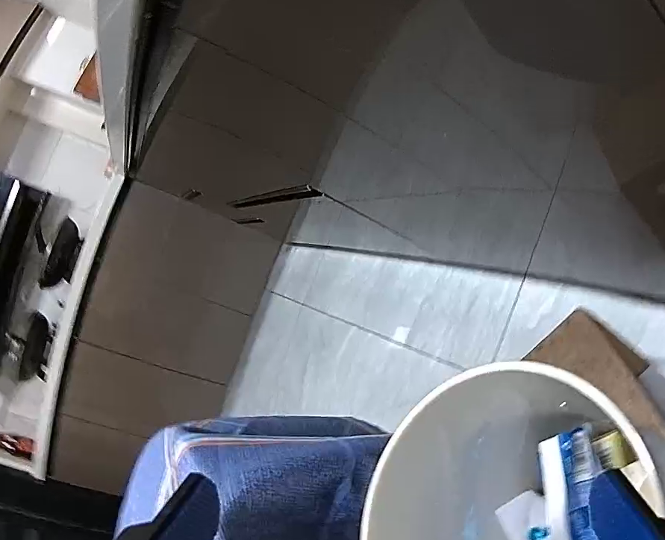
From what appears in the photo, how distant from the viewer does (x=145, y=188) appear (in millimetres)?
1649

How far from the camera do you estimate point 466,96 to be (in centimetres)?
33.1

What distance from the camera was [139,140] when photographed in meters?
0.95

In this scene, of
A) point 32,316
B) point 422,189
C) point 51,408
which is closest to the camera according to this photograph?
point 422,189

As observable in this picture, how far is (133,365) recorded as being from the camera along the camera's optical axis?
168.7cm

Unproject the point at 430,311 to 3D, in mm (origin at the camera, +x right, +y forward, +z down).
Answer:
(222, 1026, 93)

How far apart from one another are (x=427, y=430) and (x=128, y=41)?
486 millimetres

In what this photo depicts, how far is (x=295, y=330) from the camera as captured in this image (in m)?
1.60

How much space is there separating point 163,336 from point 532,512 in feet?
5.48

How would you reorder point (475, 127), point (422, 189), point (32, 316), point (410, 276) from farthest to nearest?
point (32, 316)
point (410, 276)
point (422, 189)
point (475, 127)

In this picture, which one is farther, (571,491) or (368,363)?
(368,363)

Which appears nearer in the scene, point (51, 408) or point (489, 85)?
point (489, 85)

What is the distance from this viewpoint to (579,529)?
22.2 cm

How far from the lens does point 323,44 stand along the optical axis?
34.0cm

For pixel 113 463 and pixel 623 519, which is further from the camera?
pixel 113 463

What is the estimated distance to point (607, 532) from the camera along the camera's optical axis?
81mm

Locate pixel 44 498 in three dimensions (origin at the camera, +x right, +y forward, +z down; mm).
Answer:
(-1244, 1454, 853)

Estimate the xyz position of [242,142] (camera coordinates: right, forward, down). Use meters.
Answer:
(-0.148, 0.713, -0.207)

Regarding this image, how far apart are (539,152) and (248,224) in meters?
1.47

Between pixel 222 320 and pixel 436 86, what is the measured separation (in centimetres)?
162.4

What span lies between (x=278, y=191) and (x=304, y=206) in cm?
7.6

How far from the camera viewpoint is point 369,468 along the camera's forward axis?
0.33 metres

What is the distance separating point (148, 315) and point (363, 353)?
95.7 cm
